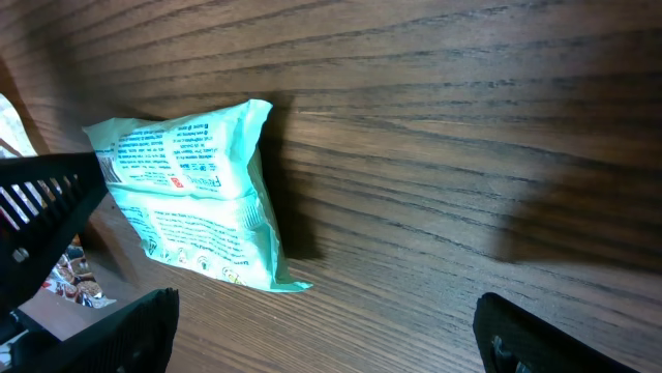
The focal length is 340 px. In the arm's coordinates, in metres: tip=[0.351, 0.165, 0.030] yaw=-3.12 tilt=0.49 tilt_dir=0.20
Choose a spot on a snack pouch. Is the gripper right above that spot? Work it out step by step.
Snack pouch: pixel (180, 164)
Where the gripper would land: (376, 235)
Error right in the picture: about -0.072 m
Error up in the picture: about 0.023 m
Picture right, in the arm's axes = (cos(yaw), sin(yaw)) = (cos(-3.12), sin(-3.12)) = (-1.000, -0.022)
Picture up, in the arm's axes = (-sin(yaw), cos(yaw)) = (0.022, -1.000)
Move = error right * picture right + error up * picture up = -0.072 * (-1.000, -0.022) + 0.023 * (0.022, -1.000) = (0.073, -0.021) m
New position = tip + move = (0.351, 0.165) + (0.073, -0.021) = (0.424, 0.144) m
Distance to move = sqrt(0.073^2 + (-0.021)^2) = 0.076 m
Lined up (within 0.02 m)? 0.076 >= 0.02, so no
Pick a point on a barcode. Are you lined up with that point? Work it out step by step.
Barcode: pixel (111, 176)
Where the gripper would land: (376, 235)
Error right in the picture: about -0.134 m
Error up in the picture: about -0.001 m
Picture right, in the arm's axes = (cos(yaw), sin(yaw)) = (cos(-3.12), sin(-3.12)) = (-1.000, -0.022)
Picture up, in the arm's axes = (-sin(yaw), cos(yaw)) = (0.022, -1.000)
Move = error right * picture right + error up * picture up = -0.134 * (-1.000, -0.022) + (-0.001) * (0.022, -1.000) = (0.134, 0.004) m
New position = tip + move = (0.351, 0.165) + (0.134, 0.004) = (0.485, 0.169) m
Distance to move = sqrt(0.134^2 + 0.004^2) = 0.134 m
Lined up (within 0.02 m)? 0.134 >= 0.02, so no
